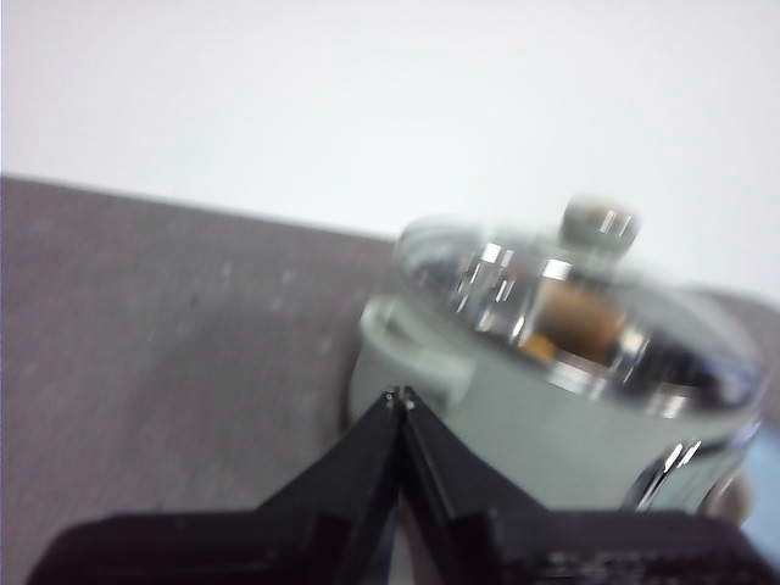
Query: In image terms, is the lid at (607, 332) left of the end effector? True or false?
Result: false
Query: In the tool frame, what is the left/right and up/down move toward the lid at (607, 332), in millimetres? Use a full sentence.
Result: The sideways and vertical offset from the gripper's axis to the lid at (607, 332) is 159 millimetres to the right and 104 millimetres down.
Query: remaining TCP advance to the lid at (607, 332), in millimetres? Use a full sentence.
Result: Depth-wise, along the approach, the lid at (607, 332) lies in front of the fingers by 272 millimetres.
